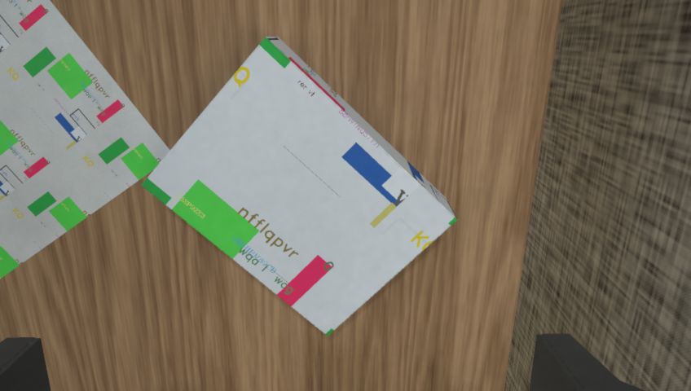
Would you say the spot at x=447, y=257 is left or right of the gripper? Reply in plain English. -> Relative to my fingers, the spot at x=447, y=257 is on my right.
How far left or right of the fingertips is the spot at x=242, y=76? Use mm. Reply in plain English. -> Lining my fingers up with the spot at x=242, y=76 takes a sideways move of 29 mm to the left.
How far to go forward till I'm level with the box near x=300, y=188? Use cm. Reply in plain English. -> For the fingertips to be even with the box near x=300, y=188, the arm must advance 11.5 cm.
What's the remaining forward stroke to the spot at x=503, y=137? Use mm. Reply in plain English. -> The forward distance from the fingertips along the approach axis to the spot at x=503, y=137 is 143 mm.
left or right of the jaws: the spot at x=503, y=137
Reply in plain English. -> Relative to the gripper, the spot at x=503, y=137 is on the right.
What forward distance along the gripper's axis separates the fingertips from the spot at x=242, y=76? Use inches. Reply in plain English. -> The approach depth from the fingertips to the spot at x=242, y=76 is about 4.5 in.
